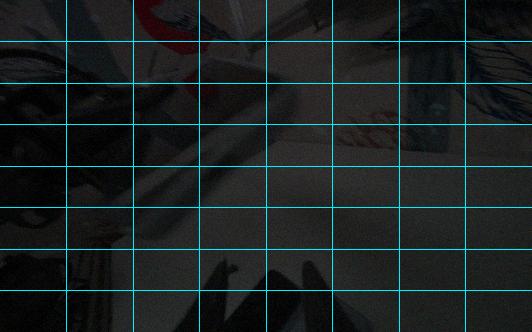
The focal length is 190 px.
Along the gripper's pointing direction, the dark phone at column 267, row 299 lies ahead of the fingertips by 0.10 m.
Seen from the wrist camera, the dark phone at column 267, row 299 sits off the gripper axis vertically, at 0.20 m down.
